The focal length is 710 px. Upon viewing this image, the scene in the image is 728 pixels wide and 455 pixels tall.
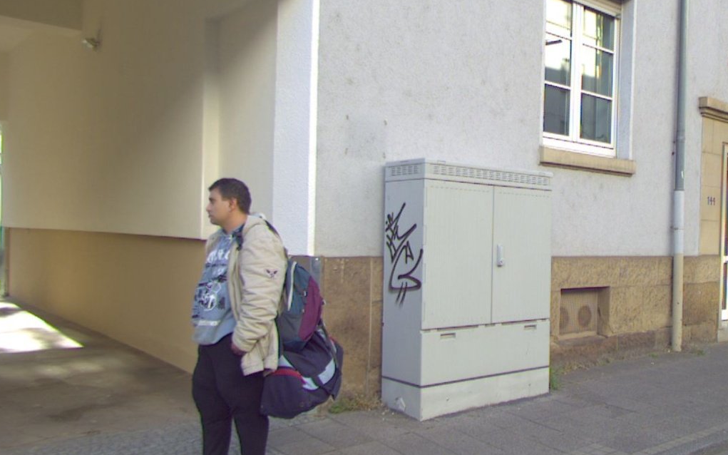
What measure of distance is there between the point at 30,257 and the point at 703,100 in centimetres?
1059

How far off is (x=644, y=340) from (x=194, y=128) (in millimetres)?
5126

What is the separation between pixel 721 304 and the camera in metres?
9.89

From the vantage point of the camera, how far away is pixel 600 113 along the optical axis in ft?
25.6

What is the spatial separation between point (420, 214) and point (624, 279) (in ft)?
10.6

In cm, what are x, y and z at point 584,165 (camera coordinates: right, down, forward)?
(222, -60, 690)

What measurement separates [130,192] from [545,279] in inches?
179

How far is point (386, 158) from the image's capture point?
561 centimetres

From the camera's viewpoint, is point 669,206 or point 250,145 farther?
point 669,206

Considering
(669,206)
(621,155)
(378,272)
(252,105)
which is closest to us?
(378,272)

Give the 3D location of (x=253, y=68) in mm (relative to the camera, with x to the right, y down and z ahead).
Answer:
(-856, -1232, 5977)

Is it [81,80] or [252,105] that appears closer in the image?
[252,105]

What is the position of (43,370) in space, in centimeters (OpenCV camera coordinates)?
(-279, 123, 684)

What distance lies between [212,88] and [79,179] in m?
4.04

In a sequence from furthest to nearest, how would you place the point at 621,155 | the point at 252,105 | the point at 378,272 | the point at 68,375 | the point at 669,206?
the point at 669,206 > the point at 621,155 > the point at 68,375 > the point at 252,105 > the point at 378,272

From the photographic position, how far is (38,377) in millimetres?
6490

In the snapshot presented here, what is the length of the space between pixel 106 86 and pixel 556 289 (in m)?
5.69

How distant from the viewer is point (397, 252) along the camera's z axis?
17.7 ft

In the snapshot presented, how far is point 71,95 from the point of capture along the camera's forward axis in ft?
33.2

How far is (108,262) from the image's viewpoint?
9.07 m

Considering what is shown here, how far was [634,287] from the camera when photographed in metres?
7.38

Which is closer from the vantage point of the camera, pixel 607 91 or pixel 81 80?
pixel 607 91

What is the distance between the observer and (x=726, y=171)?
8.51 metres
